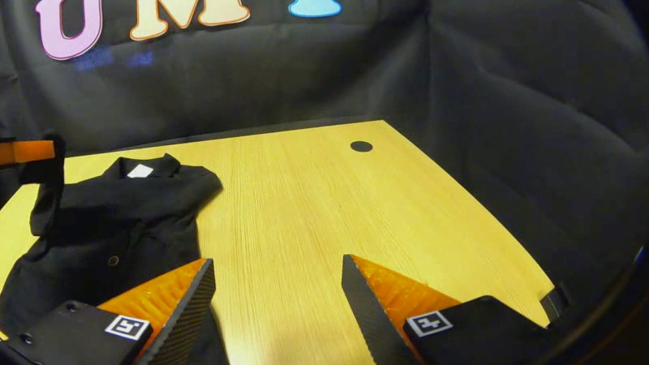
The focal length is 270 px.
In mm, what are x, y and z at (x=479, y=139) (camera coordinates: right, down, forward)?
(530, -150, 778)

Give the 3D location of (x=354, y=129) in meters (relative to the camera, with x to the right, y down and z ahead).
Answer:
(0.083, -0.156, 0.686)

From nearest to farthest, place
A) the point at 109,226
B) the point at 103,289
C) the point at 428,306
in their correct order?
the point at 428,306 → the point at 103,289 → the point at 109,226

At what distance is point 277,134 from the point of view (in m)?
0.658

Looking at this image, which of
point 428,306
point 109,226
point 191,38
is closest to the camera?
point 428,306

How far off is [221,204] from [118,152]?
0.434 metres

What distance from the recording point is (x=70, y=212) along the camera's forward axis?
307 mm

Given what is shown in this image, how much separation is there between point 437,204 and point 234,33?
0.685 meters

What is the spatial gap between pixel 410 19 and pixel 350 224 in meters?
0.826

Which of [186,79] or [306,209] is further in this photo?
[186,79]

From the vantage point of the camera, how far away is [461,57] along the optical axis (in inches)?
28.22

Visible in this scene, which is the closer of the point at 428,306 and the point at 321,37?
the point at 428,306

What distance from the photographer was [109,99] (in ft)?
1.834

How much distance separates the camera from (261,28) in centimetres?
61.4

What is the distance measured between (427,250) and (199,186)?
0.381 m

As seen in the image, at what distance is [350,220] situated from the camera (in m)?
0.400

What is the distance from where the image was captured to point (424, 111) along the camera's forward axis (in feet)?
3.184

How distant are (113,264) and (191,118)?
1.853ft

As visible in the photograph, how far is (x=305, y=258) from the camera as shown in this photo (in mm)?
333

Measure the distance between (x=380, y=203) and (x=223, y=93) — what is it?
1.842 feet

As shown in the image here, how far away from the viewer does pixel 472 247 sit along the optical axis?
1.146 ft

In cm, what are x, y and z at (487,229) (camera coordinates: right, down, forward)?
(27.4, 9.1, 37.7)

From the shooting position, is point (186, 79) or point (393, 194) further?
point (186, 79)
